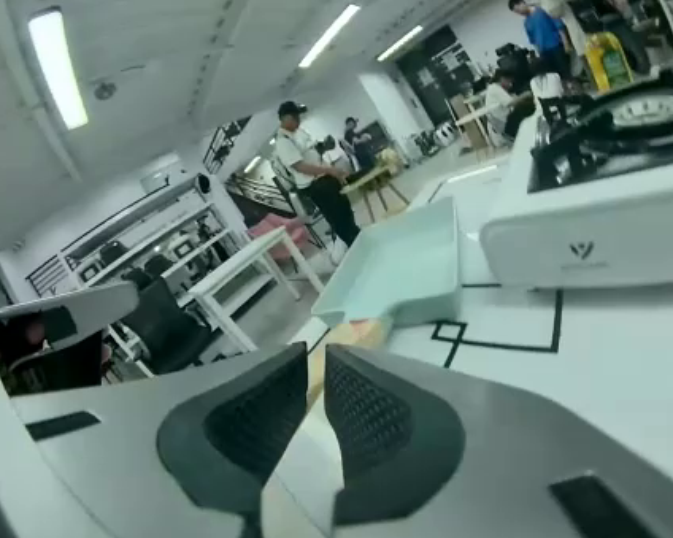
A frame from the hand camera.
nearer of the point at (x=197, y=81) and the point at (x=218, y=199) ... the point at (x=197, y=81)
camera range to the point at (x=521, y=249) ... 0.5ft
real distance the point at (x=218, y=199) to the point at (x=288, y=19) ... 9.0ft
